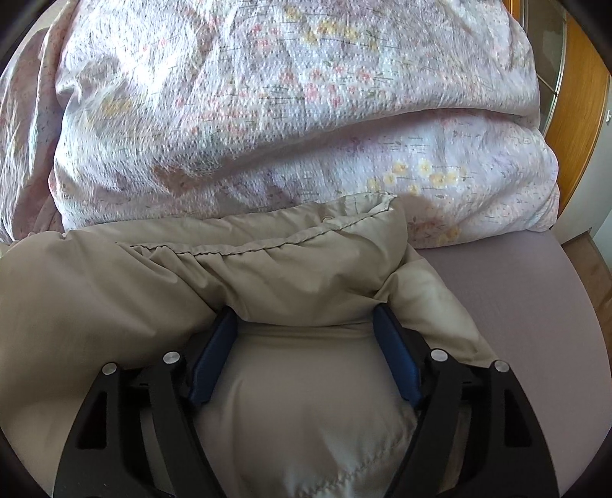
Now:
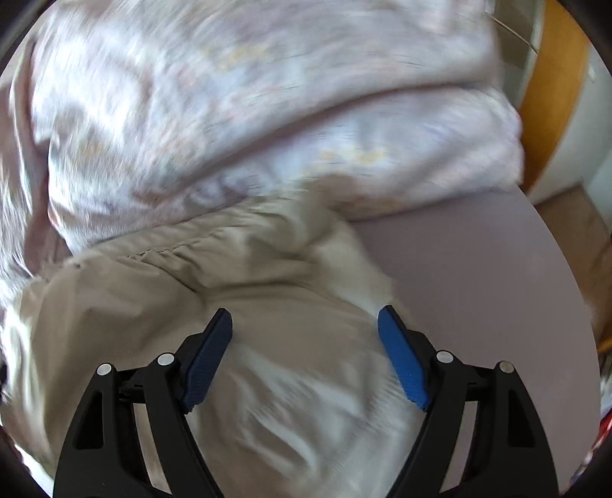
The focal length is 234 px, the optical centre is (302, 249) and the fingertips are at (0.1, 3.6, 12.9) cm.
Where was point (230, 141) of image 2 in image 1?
[298, 123]
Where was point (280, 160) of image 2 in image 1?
[342, 165]
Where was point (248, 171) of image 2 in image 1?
[303, 172]
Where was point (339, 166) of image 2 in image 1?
[411, 182]
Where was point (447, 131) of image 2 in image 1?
[508, 162]
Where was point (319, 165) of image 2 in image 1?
[389, 178]
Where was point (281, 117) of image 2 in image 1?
[364, 109]
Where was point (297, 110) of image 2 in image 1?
[382, 106]
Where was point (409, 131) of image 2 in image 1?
[477, 157]
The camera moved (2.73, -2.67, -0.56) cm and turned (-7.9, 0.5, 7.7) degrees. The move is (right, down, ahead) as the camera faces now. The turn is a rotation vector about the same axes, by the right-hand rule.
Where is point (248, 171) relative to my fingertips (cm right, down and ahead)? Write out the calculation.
In image 1: (303, 172)
Lens distortion: small
Corrected for the turn = (303, 172) rotated by (7.9, -0.5, -7.7) degrees = (288, 135)
Disparity in x = 288 − 248 = 40 px
Pixels from centre = 288 − 302 = -14 px
Depth = (focal length × move right − pixels from centre × move ahead) ÷ disparity = (234 × 2.73 − (-14) × (-0.56)) ÷ 40 = (638.82 − 7.84) ÷ 40 = 630.98 ÷ 40 = 15.8 cm
Right of the camera ≈ -3.9 cm
Down from the camera ≈ -5.6 cm
From the fingertips = (right, down, depth) − fingertips = (-3.9, -5.6, 15.8) − (0.1, 3.6, 12.9) = (-4.0, -9.2, 2.9) cm
Between the fingers? no
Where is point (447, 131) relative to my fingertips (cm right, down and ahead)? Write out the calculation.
In image 1: (508, 162)
Lens distortion: too large to triangulate
Estimated depth ≈ 14.2 cm
Right of the camera ≈ 11.4 cm
Down from the camera ≈ -9.4 cm
From the fingertips = (right, down, depth) − fingertips = (11.4, -9.4, 14.2) − (0.1, 3.6, 12.9) = (11.3, -13.0, 1.3) cm
Between the fingers? no
